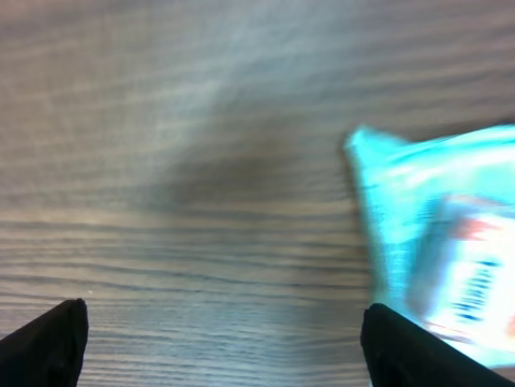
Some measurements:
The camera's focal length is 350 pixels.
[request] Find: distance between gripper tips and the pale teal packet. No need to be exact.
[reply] 12 centimeters.
